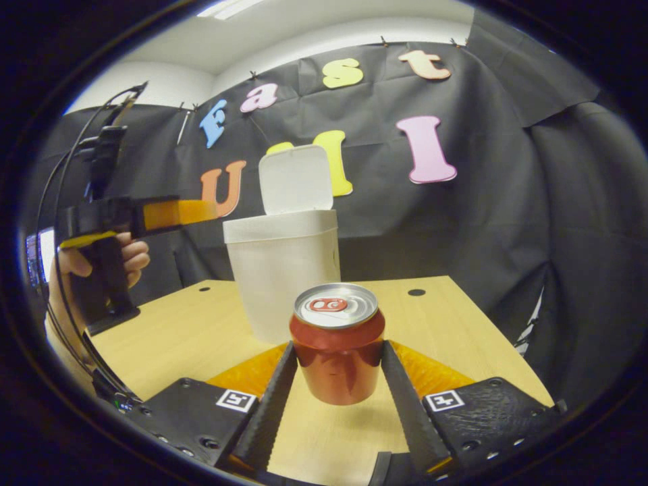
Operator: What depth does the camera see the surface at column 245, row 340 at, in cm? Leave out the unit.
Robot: 43
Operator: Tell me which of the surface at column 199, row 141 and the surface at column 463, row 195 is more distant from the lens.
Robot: surface at column 199, row 141
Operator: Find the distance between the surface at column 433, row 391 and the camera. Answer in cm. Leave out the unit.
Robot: 6
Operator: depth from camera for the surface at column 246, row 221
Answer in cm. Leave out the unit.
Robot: 37
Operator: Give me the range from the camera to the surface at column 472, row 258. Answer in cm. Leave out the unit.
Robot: 64
